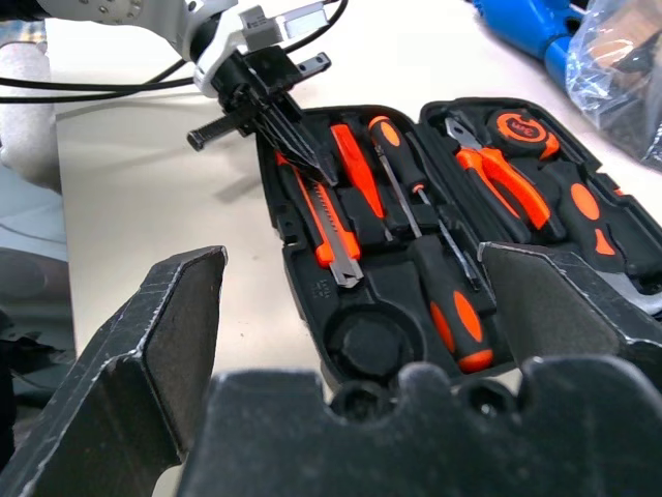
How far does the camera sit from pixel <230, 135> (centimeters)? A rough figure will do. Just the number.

35

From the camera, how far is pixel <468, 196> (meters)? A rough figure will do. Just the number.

0.31

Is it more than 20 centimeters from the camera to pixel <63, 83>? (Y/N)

Y

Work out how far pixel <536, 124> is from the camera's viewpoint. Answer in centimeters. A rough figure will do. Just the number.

37

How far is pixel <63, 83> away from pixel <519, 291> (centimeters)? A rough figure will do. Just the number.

41

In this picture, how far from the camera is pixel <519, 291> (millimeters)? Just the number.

85

